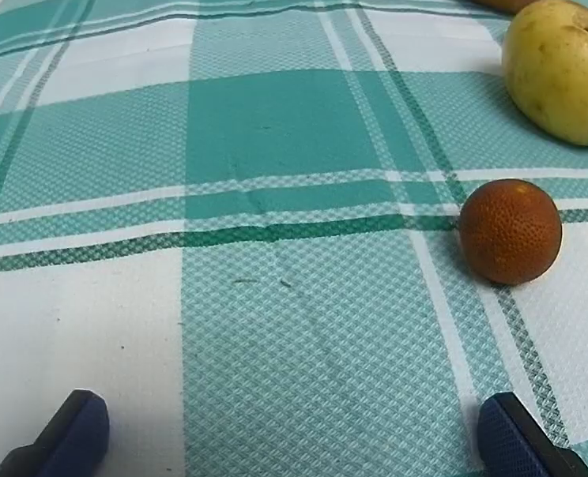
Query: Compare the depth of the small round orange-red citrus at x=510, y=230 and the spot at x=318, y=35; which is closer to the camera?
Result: the small round orange-red citrus at x=510, y=230
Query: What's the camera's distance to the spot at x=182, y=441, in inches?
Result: 4.2 in
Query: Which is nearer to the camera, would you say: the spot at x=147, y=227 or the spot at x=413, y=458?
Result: the spot at x=413, y=458
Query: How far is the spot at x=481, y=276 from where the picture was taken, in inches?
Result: 5.4 in
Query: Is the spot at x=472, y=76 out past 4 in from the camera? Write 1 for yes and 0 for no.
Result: 1
